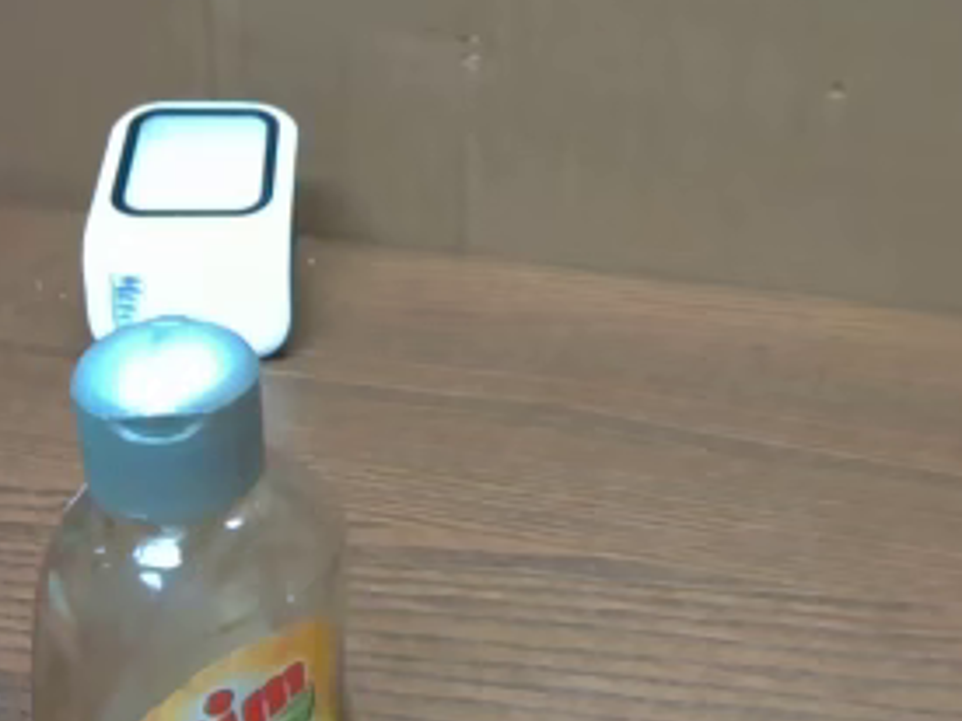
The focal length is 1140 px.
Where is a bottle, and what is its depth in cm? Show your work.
Location: (194, 719)
Edge pixels: (37, 644), (341, 626)
Apparent span = √((341 - 37)² + (644 - 626)²) = 305 px
Actual span ≈ 5.5 cm
Distance from the camera = focal length · actual span / apparent span = 1140 · 5.5 / 305 = 20.6 cm
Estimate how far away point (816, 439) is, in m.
0.495
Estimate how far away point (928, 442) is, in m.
0.498
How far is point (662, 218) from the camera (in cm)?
62.5
